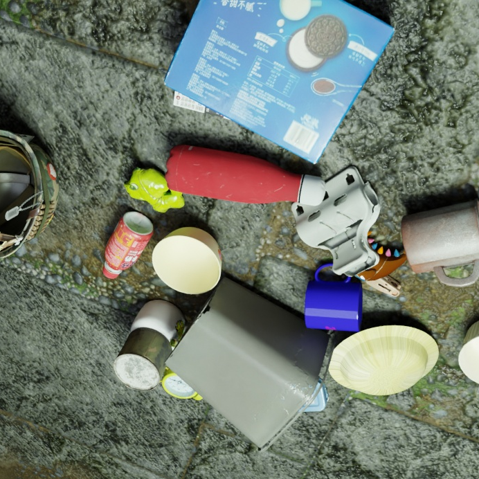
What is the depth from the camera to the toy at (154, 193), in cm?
104.7
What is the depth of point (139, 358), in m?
1.121
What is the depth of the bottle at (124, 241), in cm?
112.3
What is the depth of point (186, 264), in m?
1.036
